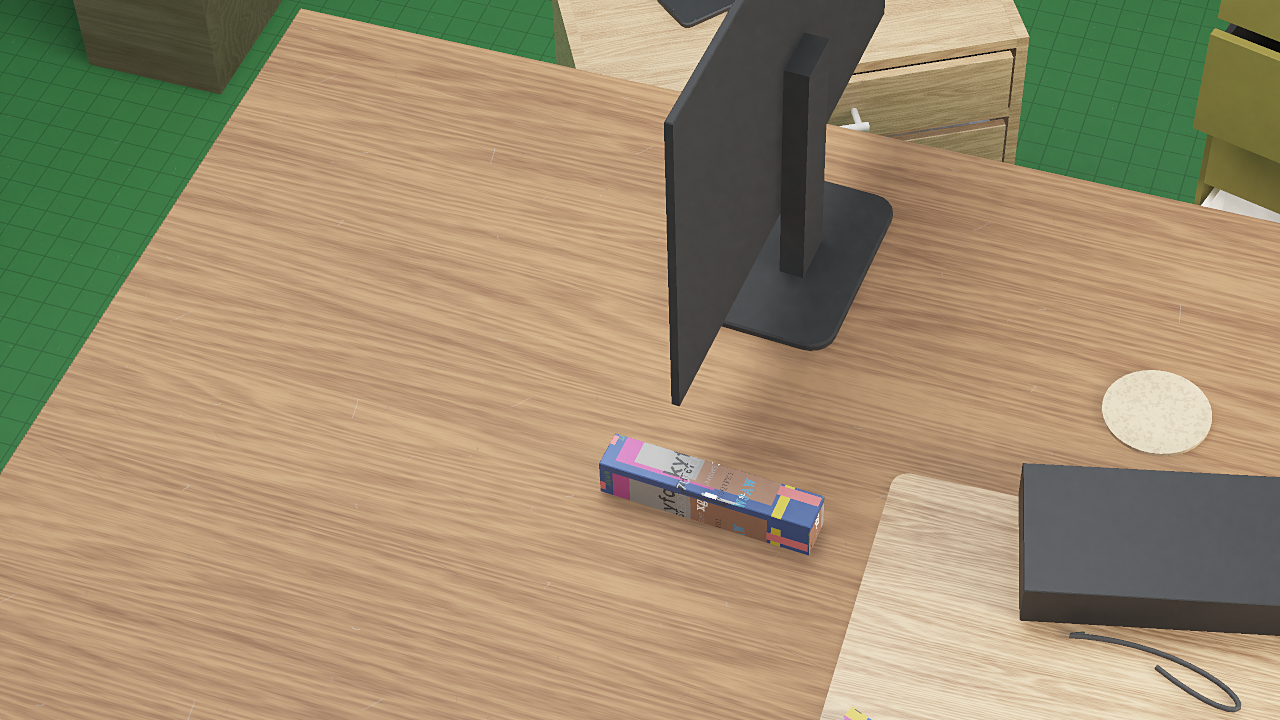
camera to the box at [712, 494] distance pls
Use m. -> 2.33m
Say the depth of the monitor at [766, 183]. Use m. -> 2.41m
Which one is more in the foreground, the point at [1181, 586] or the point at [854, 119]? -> the point at [1181, 586]
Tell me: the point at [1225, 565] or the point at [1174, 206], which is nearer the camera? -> the point at [1225, 565]
